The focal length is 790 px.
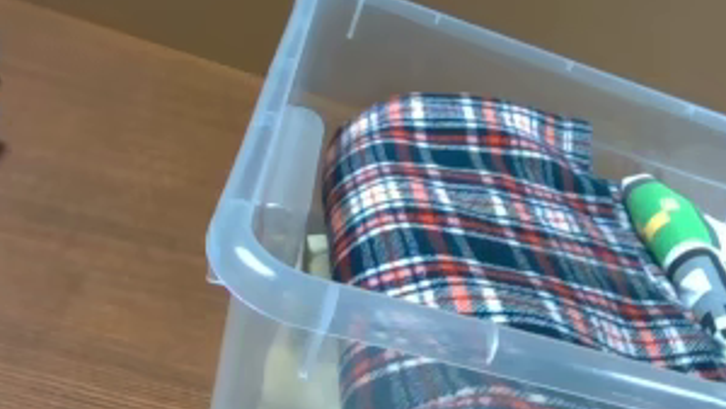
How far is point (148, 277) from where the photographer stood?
380 millimetres

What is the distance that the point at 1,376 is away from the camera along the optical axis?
0.31 m

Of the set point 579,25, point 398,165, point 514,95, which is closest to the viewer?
point 398,165

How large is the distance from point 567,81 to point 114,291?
0.26 meters

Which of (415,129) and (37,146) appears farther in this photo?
(37,146)

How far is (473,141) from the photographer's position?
0.38 meters

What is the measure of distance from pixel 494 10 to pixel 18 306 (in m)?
0.39

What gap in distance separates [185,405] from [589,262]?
0.585ft

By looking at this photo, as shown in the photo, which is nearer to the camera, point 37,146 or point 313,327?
point 313,327

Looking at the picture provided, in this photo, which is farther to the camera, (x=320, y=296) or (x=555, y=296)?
(x=555, y=296)

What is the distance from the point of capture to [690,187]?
1.506 ft

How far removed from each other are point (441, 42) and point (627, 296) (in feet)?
0.56

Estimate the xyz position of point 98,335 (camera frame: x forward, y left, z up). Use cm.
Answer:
(33.9, 10.9, -5.4)

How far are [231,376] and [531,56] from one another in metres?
0.27

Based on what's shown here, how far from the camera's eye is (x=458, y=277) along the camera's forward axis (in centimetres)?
28.9

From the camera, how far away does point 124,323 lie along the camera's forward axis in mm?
349

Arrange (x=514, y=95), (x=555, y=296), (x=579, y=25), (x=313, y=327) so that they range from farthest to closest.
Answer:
(x=579, y=25)
(x=514, y=95)
(x=555, y=296)
(x=313, y=327)

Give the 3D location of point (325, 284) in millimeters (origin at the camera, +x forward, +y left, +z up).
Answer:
(190, 8, -19)

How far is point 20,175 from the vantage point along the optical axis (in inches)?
16.32

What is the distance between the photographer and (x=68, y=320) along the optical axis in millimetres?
341

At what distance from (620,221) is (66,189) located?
0.28 meters

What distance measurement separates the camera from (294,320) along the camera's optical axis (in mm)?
184

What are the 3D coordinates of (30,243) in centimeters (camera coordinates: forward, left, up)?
(37.5, 15.0, -1.8)
